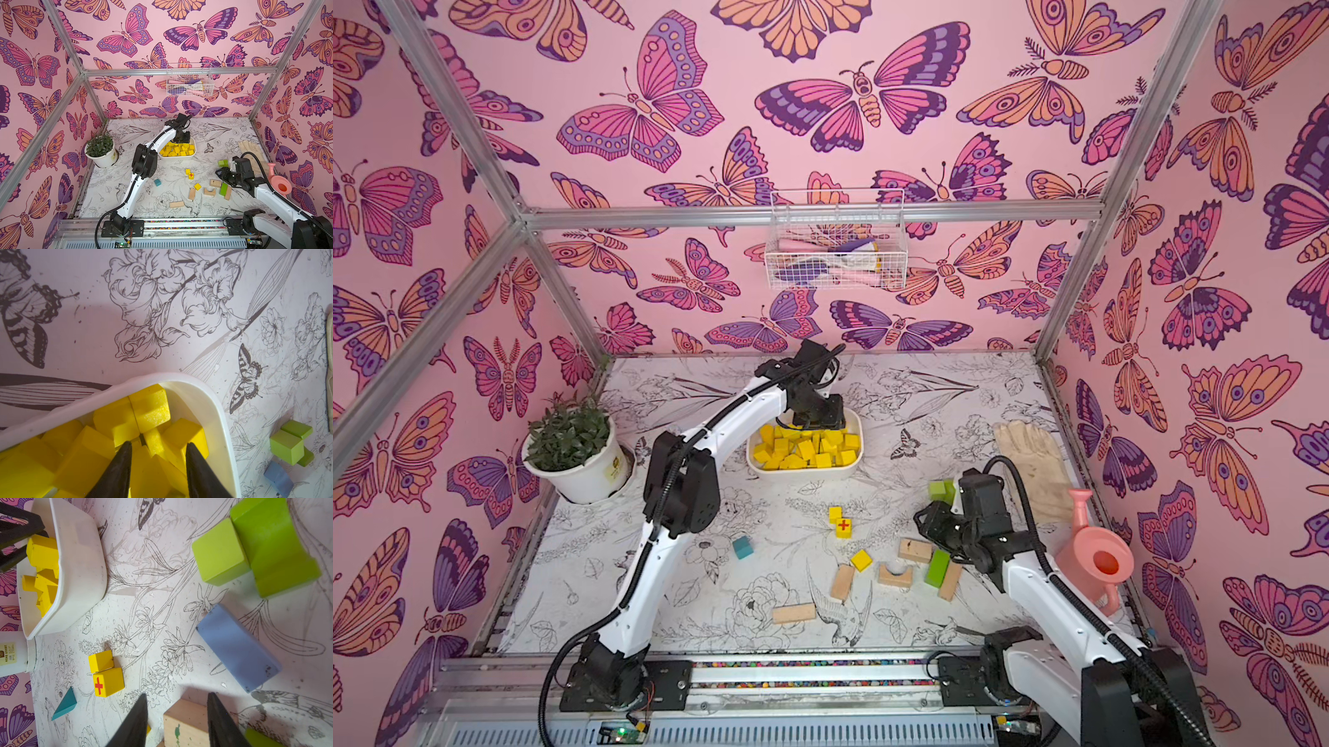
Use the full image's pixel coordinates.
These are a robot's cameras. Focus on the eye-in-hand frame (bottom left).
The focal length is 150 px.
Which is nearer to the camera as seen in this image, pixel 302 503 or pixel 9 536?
pixel 302 503

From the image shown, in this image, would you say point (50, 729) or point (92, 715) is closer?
point (92, 715)

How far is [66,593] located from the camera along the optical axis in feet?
0.596

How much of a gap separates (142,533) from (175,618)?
10.8cm

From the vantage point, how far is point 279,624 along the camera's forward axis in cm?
10.0

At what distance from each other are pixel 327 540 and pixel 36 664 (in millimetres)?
735

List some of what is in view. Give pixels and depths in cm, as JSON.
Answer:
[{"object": "tan block", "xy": [186, 725], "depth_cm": 12.2}, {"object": "cross cube", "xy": [108, 681], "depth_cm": 20.7}, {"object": "blue block", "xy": [237, 647], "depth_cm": 10.5}]

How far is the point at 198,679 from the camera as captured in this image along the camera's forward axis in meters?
0.145

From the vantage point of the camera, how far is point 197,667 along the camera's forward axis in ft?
0.477

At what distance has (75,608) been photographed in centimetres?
22.1

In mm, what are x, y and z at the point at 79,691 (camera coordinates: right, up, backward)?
(-180, -135, -326)

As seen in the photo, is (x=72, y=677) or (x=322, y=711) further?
(x=72, y=677)

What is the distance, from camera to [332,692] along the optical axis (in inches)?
3.37

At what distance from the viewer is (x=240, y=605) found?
4.57 inches

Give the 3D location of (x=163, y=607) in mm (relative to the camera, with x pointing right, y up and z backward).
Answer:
(-3, 17, -168)

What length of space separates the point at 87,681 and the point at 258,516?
342mm

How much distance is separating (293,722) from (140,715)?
107 mm

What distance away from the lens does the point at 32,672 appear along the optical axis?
0.581 metres
